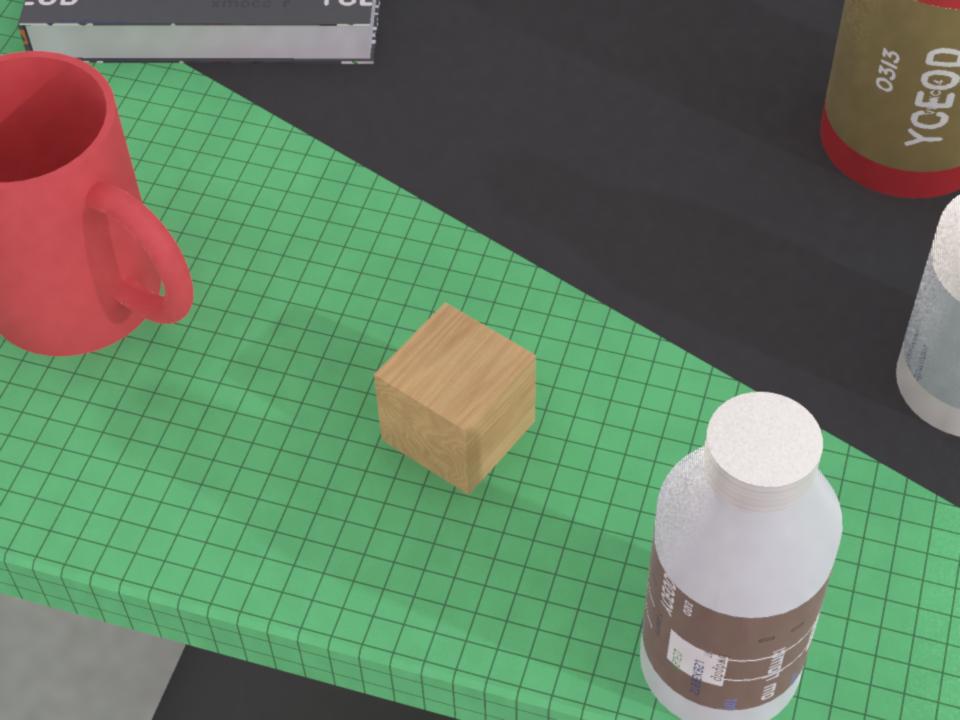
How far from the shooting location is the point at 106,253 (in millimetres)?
580

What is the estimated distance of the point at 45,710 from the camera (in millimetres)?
1298

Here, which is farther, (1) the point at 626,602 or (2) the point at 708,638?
(1) the point at 626,602

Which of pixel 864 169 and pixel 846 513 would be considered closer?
pixel 846 513

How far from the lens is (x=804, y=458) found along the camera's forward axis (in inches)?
16.84

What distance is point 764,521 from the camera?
43.6 centimetres

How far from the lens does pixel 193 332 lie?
2.017 ft

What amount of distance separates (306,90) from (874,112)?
233 millimetres

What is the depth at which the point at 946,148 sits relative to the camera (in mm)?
626

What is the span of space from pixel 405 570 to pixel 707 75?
0.265m

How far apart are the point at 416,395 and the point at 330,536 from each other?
2.28 inches

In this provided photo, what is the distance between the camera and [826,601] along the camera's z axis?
0.541 meters

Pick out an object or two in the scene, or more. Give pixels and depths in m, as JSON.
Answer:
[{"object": "bottle", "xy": [739, 563], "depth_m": 0.443}, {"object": "mug", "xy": [75, 215], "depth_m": 0.557}]

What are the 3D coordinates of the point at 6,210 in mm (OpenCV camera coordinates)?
(-156, -49, 546)

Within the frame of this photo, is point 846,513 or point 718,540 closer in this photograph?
point 718,540

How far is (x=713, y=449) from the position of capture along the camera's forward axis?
16.93 inches

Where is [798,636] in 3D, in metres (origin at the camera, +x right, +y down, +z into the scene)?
(0.092, 0.080, 0.475)

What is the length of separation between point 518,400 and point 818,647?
0.420 feet
